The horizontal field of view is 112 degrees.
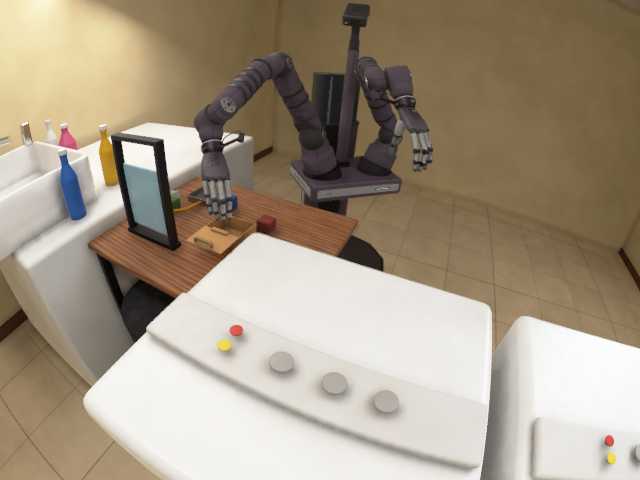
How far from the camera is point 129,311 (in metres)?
1.045

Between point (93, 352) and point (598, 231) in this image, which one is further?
point (598, 231)

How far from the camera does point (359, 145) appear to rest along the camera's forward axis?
3.481 metres

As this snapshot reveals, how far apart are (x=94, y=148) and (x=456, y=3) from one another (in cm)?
318.6

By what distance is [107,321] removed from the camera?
105.8 cm

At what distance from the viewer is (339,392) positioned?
1.595 ft

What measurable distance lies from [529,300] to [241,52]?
129.22 inches

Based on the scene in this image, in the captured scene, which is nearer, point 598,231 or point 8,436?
point 8,436

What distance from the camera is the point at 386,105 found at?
1.277 m

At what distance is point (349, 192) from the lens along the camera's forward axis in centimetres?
138.0

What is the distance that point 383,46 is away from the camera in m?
2.820

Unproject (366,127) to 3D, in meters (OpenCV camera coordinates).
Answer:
(0.500, -1.210, 3.343)

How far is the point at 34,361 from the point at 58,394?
31.0 centimetres

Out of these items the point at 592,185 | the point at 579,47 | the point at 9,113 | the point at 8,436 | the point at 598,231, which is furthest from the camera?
the point at 598,231

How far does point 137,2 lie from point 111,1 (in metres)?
0.215

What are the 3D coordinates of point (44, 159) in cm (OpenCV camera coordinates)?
(-129.0, -37.7, 111.1)

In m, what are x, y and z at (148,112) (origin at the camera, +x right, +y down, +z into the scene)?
(-1.245, -0.926, 2.020)

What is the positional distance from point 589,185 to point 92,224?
4007 mm

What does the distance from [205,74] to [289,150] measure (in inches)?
62.59

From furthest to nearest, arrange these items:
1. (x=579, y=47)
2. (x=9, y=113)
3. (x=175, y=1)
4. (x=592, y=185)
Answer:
1. (x=592, y=185)
2. (x=579, y=47)
3. (x=175, y=1)
4. (x=9, y=113)

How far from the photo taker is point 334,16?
2822 millimetres

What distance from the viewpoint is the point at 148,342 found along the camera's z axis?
56.2 centimetres

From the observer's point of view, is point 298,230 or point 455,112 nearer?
point 298,230
